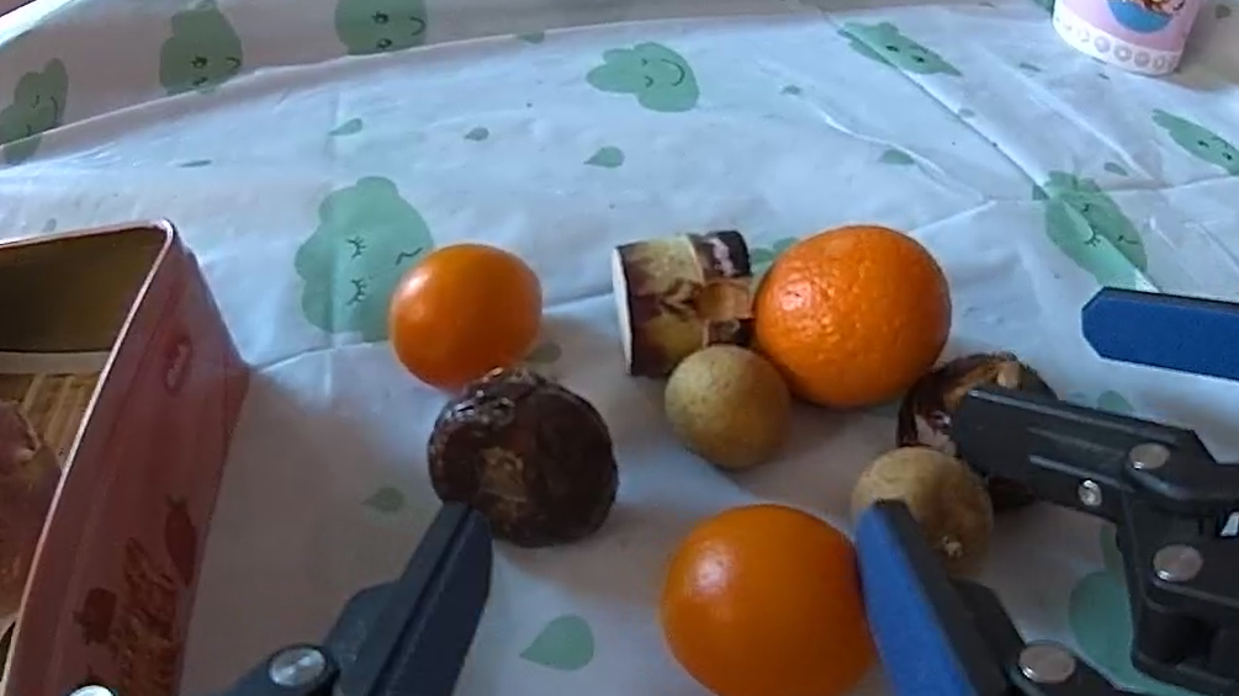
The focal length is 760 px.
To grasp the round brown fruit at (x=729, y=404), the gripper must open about 27 millimetres.
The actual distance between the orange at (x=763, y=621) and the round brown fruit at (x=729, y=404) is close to 53 millimetres.
